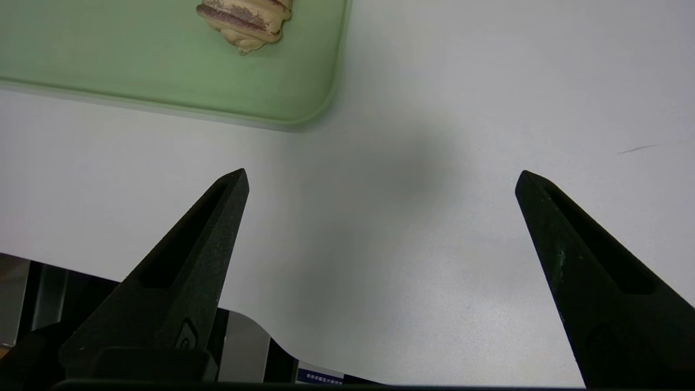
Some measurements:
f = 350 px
The distance from the camera to the spot at [381, 92] is 24.9 centimeters.
In camera coordinates, the spot at [521, 344] has a depth of 23.4 centimeters.
In the real scene, the spot at [484, 77] and the spot at [381, 92] are separated by 7.0 centimeters, point to point.
distance from the spot at [614, 366] to the spot at [337, 177] is roughly 20.2 centimeters
Measured from the camera, the spot at [614, 366] is 6.8 centimeters away.
The range from the camera to the spot at [484, 77] is 23.8 centimeters.
The straight-line distance between the spot at [660, 332] and the spot at [664, 237] is 21.5 centimeters.
The spot at [664, 237] lies at roughly 22.0 centimeters from the camera.
